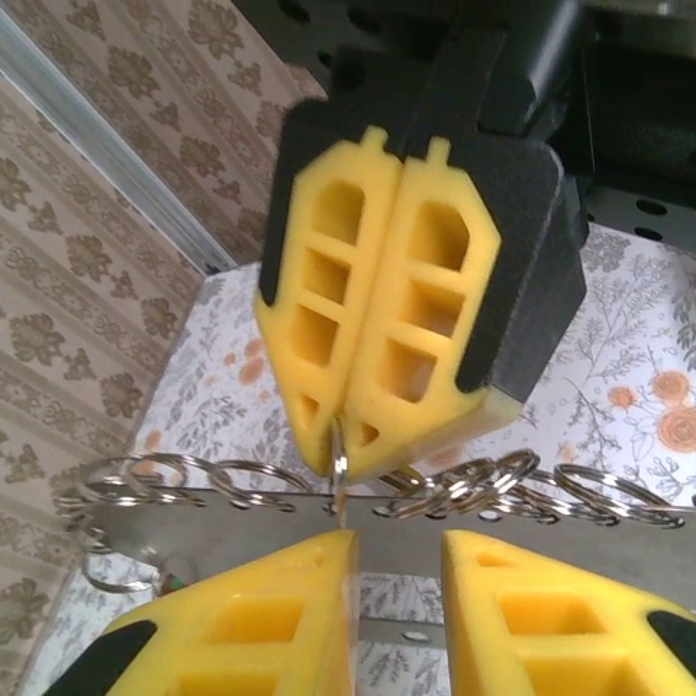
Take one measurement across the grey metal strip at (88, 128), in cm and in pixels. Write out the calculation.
Real size ≈ 5.9 cm
Edges: (73, 144), (102, 115)
Size in pixels = √((102 - 73)² + (144 - 115)²) = 41 px
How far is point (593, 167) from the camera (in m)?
0.12
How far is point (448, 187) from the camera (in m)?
0.09
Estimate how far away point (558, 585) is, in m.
0.07
